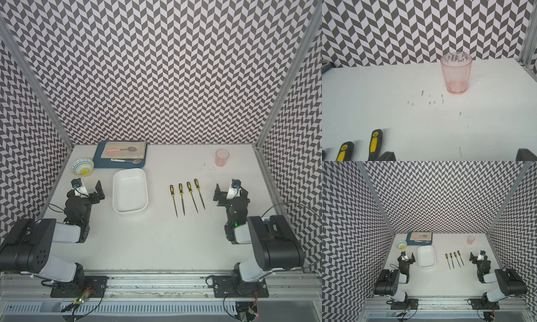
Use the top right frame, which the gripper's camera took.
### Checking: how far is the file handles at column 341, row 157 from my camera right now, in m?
0.209 m.

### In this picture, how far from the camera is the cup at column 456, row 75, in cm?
27.5 cm.

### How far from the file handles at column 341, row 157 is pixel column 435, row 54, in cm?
36.0 cm.

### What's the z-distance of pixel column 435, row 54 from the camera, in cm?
46.6 cm.

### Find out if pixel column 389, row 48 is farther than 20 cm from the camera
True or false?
True.

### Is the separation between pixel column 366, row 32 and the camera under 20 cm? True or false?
False.

